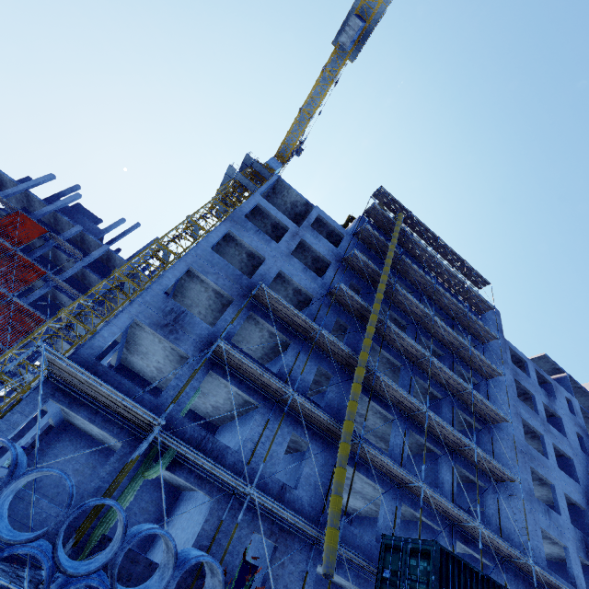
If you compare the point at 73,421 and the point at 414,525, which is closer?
the point at 73,421

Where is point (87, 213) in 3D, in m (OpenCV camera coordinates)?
(-33.92, -13.37, 48.34)

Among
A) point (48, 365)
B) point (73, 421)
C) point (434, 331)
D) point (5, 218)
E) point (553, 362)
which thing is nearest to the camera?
point (48, 365)

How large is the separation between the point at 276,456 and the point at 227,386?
13.6 ft

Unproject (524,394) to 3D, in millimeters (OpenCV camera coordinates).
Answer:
(22903, 9960, 29375)

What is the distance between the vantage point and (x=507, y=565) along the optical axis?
16.7 meters

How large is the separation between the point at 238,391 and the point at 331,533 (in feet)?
21.4

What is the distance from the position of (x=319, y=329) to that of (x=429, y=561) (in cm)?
960

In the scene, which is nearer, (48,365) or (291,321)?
(48,365)

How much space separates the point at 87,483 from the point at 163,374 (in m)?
6.34

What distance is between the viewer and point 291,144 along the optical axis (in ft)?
148

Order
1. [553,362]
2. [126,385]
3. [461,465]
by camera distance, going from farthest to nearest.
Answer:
1. [553,362]
2. [461,465]
3. [126,385]

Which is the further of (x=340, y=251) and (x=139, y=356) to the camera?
(x=340, y=251)

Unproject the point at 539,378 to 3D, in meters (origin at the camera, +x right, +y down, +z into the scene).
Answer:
(26.99, 9.27, 32.41)

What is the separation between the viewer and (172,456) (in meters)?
10.8

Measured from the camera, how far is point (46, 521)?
8.75m

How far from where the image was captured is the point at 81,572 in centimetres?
553

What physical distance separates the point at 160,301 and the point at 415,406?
1513cm

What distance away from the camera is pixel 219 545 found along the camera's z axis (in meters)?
10.6

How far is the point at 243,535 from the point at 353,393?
7.02m

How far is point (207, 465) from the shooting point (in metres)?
10.5

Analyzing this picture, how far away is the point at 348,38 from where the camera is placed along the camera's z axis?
32.8m

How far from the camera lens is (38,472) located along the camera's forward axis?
5.86 meters
